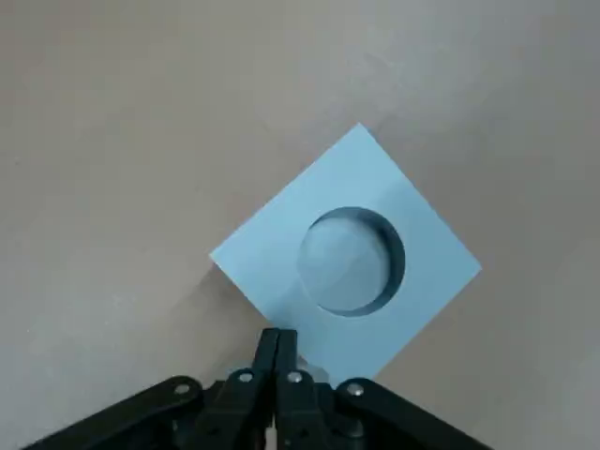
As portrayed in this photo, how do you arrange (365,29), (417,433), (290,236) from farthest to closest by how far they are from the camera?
(365,29), (290,236), (417,433)

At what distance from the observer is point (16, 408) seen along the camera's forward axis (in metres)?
0.22

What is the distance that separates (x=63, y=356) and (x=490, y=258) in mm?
293

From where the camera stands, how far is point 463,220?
25.8cm

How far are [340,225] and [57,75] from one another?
203 mm

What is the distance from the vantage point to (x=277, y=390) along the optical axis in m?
0.10

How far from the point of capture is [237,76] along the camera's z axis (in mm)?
240

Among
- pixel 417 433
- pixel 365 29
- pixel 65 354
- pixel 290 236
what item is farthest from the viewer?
pixel 365 29

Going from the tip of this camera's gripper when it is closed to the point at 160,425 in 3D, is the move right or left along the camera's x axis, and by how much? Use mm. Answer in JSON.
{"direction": "left", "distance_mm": 29}

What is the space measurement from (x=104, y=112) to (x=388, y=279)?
20.1cm

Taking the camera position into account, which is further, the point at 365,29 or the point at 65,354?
the point at 365,29

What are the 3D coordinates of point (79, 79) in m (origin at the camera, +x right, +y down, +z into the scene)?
(-0.141, -0.096, 0.228)

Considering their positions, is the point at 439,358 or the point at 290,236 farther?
the point at 439,358

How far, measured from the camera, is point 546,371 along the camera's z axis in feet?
0.87

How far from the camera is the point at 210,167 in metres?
0.24

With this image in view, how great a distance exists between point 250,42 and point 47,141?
0.14 metres

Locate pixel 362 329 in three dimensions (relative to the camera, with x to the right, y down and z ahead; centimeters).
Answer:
(2.7, 4.5, 16.3)

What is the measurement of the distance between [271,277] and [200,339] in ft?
0.35

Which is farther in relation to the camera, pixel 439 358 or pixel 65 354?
pixel 439 358

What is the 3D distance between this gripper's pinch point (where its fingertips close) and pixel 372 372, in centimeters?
4.3

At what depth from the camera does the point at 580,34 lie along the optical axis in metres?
0.27

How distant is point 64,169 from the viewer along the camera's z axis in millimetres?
226

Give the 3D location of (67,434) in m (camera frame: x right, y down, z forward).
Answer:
(-0.054, 0.048, 0.084)

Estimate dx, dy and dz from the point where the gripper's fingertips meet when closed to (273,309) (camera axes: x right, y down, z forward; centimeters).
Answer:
(-0.4, -1.6, 0.3)

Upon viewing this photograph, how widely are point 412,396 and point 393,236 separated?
144mm

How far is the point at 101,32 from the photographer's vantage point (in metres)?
0.23

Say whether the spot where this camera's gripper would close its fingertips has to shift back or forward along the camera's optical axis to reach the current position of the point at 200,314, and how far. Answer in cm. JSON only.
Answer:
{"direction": "forward", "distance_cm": 7.9}
